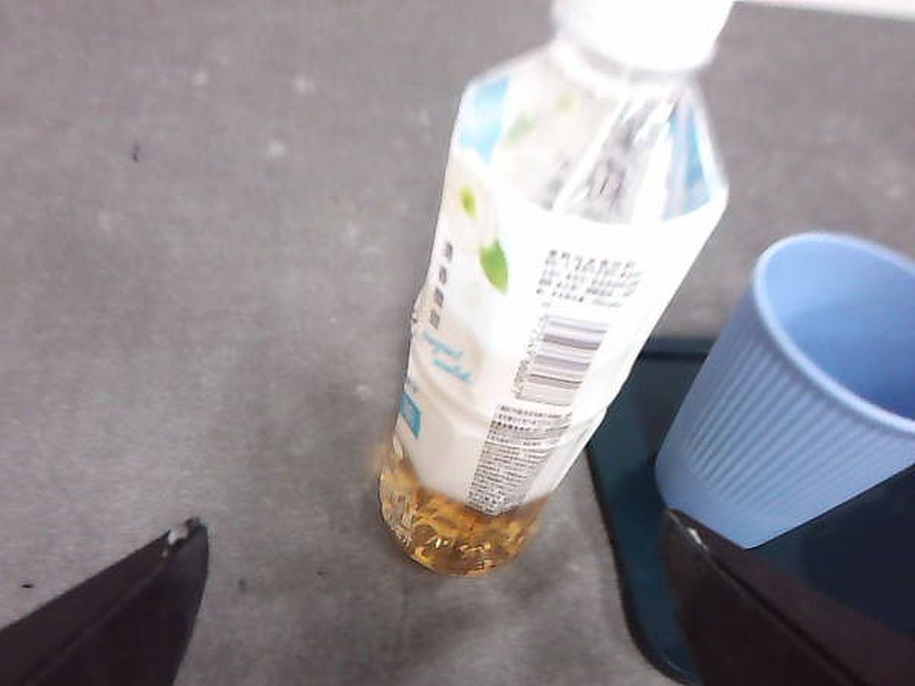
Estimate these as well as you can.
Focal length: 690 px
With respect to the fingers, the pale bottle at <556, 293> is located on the right.
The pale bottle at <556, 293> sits 15.2 cm from the camera.
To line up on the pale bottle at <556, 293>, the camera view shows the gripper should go up.
